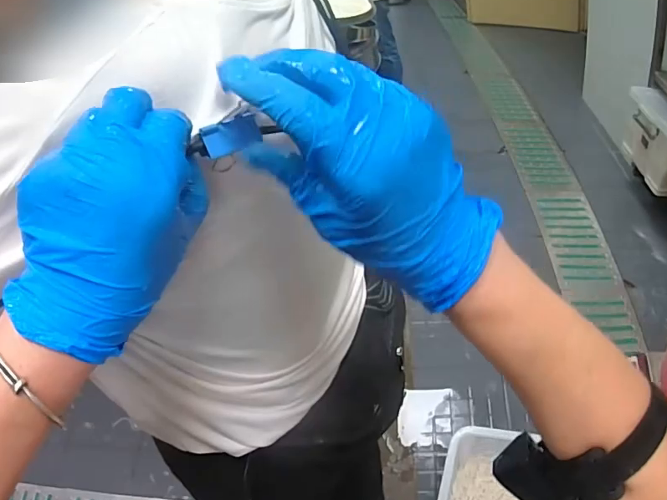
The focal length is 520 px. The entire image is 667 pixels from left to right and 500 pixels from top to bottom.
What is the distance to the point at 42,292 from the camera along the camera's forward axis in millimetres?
192

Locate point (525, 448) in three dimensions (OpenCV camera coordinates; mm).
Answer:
(123, 114, 286)

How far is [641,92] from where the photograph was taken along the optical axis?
1840 mm

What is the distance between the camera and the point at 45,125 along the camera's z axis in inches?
8.73

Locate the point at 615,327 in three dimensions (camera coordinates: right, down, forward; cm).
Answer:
(105.5, 22.9, 168.9)

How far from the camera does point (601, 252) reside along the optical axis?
6.272 feet

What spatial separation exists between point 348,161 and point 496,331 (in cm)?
10.7

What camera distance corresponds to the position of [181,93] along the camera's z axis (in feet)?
0.814

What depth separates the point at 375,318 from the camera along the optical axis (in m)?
0.547

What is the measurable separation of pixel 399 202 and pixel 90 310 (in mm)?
137

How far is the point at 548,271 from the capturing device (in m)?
1.968

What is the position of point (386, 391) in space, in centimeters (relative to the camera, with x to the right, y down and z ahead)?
(6.3, 15.8, 57.4)

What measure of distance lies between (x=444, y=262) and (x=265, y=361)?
244 mm

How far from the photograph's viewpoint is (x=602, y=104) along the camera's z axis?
7.430 feet

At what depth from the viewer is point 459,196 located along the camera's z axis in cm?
24.4
